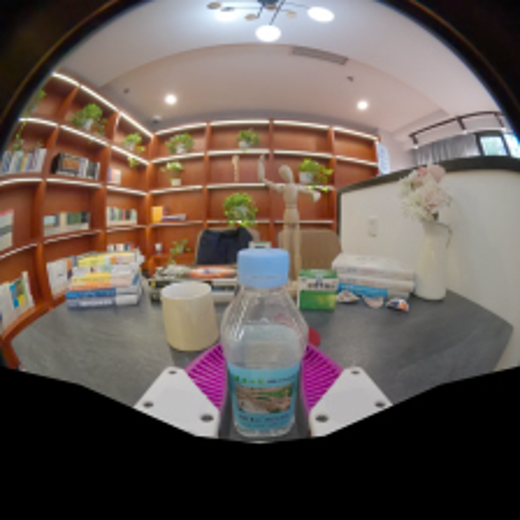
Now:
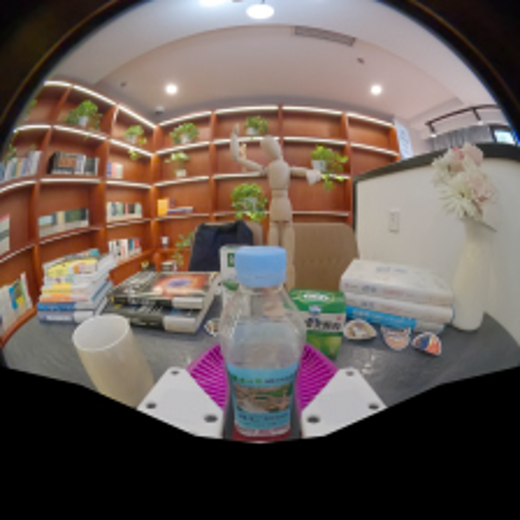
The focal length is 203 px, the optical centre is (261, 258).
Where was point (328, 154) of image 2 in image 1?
[314, 166]
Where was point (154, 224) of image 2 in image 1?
[149, 230]
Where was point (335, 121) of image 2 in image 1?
[322, 135]
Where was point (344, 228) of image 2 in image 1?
[330, 234]
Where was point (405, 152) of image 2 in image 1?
[382, 167]
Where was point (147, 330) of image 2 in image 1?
hidden
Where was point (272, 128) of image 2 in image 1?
[263, 141]
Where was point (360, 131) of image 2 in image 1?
[345, 144]
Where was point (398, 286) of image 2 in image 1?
[371, 267]
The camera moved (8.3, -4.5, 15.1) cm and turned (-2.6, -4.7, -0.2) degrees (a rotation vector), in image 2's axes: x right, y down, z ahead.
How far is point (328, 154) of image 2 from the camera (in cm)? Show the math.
Match in image 1: (314, 166)
Lens distortion: too large to triangulate
Depth by eye ~ 189.5 cm
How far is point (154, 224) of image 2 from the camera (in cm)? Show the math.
Match in image 1: (149, 230)
Lens distortion: too large to triangulate
Depth by eye ~ 230.7 cm
